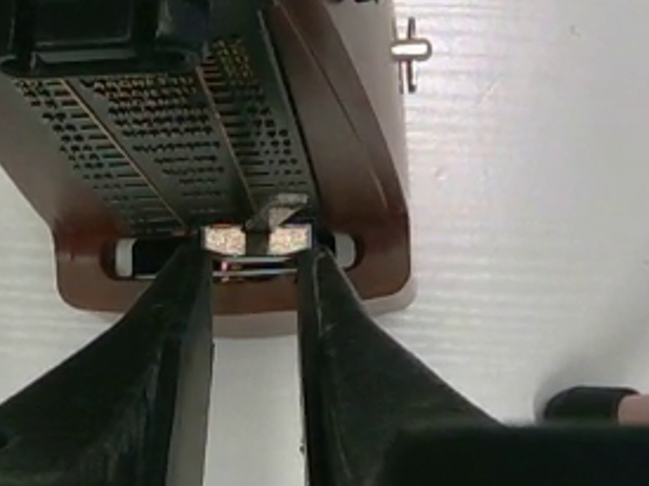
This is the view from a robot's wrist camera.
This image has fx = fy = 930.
Depth to the spot at (x=107, y=305), please. I need it in cm. No need to be exact. Format: JSON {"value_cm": 20}
How far are the spot at (x=107, y=305) and the spot at (x=142, y=22) from each other? I need it in cm. No need to be exact. Format: JSON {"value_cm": 13}
What distance is the spot at (x=617, y=121) from the camera at? I need it in cm. No need to be exact. Format: JSON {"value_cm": 28}
